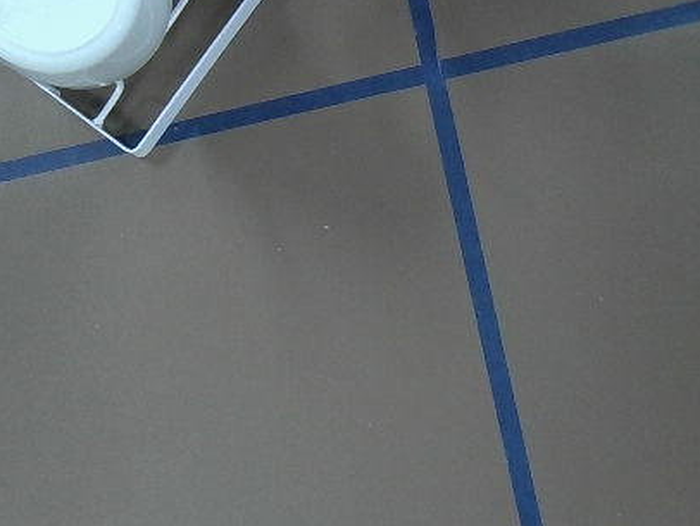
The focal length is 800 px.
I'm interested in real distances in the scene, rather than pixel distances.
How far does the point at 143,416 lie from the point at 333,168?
15.8 centimetres

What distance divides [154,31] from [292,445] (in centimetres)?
20.7

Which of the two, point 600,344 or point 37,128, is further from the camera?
point 37,128

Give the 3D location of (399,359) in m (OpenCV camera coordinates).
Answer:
(0.024, 0.047, 0.394)

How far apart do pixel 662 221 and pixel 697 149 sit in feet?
0.124

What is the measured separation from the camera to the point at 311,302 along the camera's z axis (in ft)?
1.306

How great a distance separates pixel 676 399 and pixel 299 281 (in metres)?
0.189

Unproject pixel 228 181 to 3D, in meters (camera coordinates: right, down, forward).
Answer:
(-0.061, -0.041, 0.403)

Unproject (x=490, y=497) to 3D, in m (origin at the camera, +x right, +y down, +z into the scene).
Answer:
(0.068, 0.113, 0.388)

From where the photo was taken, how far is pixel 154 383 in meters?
0.403

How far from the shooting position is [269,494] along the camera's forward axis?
0.397 m

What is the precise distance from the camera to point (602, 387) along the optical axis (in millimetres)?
386

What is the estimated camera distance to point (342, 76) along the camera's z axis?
401 millimetres

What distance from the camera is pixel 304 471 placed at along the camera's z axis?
396 millimetres

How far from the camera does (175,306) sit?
404 millimetres

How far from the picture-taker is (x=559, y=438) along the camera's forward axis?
0.387m

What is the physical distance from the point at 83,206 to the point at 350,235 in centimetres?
13.9

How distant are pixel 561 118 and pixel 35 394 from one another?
29.8 cm

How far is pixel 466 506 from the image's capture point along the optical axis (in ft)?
1.276
